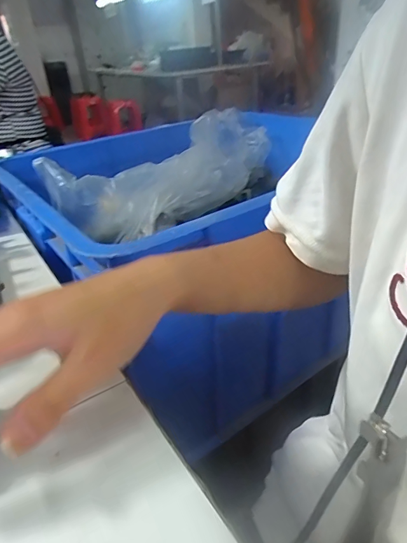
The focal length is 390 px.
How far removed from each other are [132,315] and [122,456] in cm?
7.6

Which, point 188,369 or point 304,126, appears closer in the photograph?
point 188,369

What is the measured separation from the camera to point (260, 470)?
0.623 m

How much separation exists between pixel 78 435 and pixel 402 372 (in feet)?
0.573

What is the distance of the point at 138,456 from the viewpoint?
206 mm

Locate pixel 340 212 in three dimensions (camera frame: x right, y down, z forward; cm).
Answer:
(8.9, -3.9, 25.2)

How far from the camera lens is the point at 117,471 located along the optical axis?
19.9 cm

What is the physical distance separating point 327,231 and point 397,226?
0.223 feet

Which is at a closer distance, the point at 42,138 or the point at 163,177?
the point at 163,177

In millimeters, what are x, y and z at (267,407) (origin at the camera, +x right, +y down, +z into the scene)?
(99, 211, 597)

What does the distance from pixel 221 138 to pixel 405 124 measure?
73.9 centimetres

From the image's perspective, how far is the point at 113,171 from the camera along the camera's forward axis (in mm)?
781

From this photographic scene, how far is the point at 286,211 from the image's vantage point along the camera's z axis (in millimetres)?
288

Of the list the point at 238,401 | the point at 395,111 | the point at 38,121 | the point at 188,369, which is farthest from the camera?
the point at 38,121

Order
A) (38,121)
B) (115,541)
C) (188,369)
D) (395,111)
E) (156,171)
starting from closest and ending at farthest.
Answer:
1. (115,541)
2. (395,111)
3. (188,369)
4. (156,171)
5. (38,121)

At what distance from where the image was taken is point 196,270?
25.0cm

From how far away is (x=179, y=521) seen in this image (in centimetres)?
17.7

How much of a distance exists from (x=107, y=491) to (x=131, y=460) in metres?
0.019

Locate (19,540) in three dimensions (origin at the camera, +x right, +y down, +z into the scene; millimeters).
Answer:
(-83, 121, 174)

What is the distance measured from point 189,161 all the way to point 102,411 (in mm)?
523

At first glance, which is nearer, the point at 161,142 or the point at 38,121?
the point at 161,142

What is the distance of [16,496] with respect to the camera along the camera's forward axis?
191 mm

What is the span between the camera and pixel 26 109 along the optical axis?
1382 millimetres
